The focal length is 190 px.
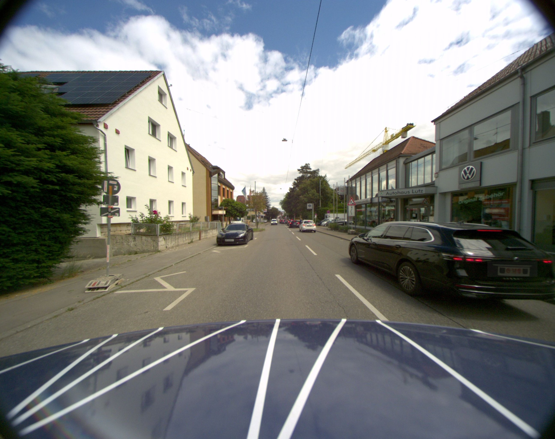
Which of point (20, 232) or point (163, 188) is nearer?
point (20, 232)

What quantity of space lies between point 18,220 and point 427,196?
2366 cm

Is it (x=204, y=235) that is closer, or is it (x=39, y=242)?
(x=39, y=242)

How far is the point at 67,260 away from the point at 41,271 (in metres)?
1.05

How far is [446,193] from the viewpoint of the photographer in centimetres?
1202

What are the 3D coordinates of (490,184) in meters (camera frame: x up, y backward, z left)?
(1.79, -9.48, -10.33)

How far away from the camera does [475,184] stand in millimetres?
10149

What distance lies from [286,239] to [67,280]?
1086cm

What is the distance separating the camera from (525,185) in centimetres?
782

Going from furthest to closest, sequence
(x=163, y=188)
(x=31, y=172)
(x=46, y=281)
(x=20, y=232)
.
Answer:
(x=163, y=188)
(x=46, y=281)
(x=20, y=232)
(x=31, y=172)

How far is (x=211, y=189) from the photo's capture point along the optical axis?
24969mm

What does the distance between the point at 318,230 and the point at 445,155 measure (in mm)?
13366

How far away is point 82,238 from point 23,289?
155 cm

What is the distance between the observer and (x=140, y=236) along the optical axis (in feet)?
32.3

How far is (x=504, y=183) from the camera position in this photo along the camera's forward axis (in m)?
8.89

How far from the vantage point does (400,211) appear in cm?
1603

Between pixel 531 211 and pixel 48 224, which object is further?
pixel 531 211

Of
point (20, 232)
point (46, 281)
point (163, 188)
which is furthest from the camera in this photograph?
point (163, 188)

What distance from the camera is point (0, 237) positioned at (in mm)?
3718

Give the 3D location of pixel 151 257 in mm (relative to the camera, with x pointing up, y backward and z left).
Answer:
(-1646, -8971, 5854)

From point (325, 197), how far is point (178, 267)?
48522 millimetres

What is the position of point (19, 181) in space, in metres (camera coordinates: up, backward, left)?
(0.77, -3.72, 4.95)

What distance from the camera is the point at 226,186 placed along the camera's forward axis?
32099 millimetres
